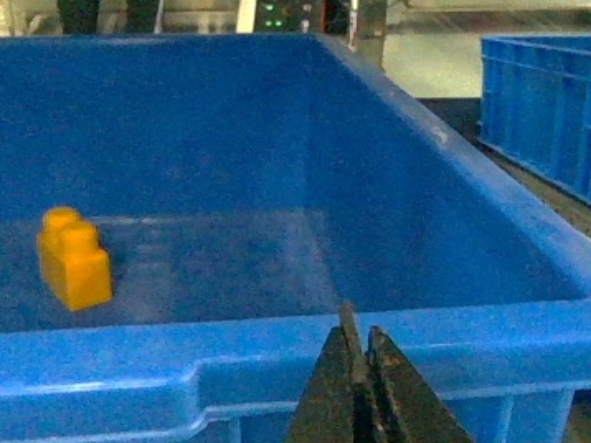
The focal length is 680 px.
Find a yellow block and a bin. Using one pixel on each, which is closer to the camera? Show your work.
Yellow block: at (75, 263), depth ~ 47.0 cm
Bin: at (567, 100), depth ~ 76.2 cm
Depths: 47.0 < 76.2
Closer to the camera: yellow block
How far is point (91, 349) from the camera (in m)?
0.147
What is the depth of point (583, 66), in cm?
72.4
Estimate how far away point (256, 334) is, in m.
0.153
